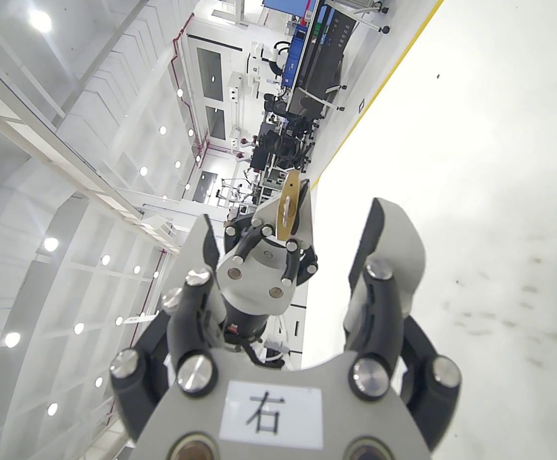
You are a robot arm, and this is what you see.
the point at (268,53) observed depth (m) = 3.50
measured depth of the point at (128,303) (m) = 5.13
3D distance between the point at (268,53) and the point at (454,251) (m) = 4.32
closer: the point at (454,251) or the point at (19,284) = point at (454,251)
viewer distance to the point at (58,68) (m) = 2.47
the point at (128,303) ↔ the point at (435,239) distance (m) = 6.16
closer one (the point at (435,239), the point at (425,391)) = point at (425,391)
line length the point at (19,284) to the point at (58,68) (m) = 2.60
